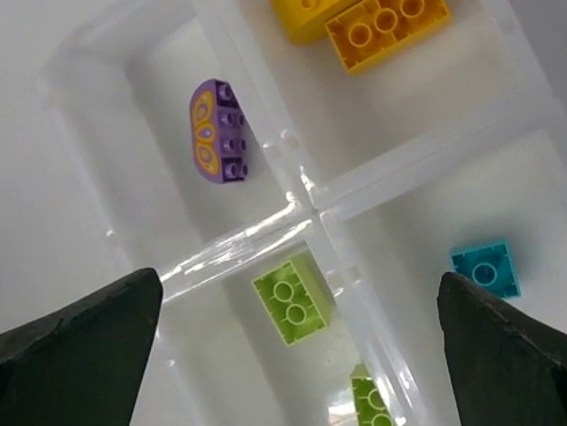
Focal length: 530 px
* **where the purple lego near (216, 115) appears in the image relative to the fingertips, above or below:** above
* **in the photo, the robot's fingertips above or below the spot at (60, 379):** above
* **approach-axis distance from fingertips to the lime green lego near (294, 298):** 9.1 centimeters
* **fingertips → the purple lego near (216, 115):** 19.3 centimeters
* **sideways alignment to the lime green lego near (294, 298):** left: 0.8 centimeters
